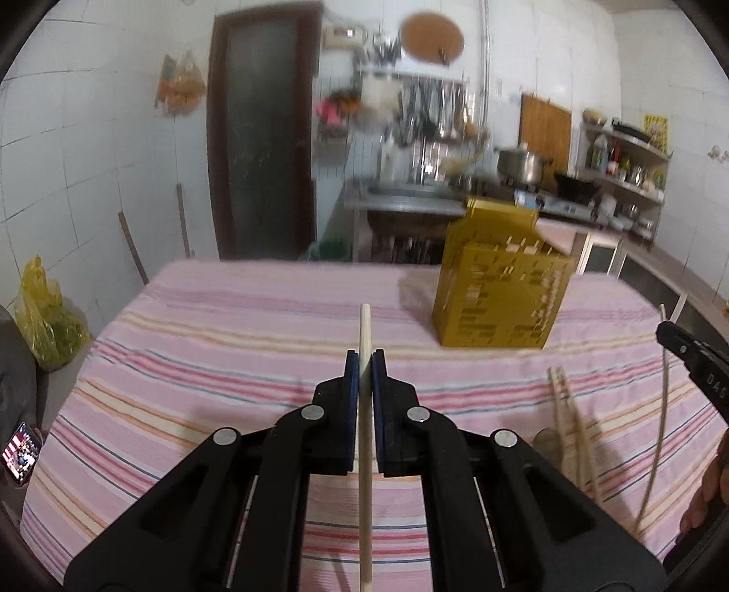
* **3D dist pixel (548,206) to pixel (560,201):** 11 centimeters.
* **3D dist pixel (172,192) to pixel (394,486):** 184 centimeters.
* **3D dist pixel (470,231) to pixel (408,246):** 89 centimeters.
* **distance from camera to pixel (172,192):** 136 centimeters.
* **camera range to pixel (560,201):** 108 centimeters.
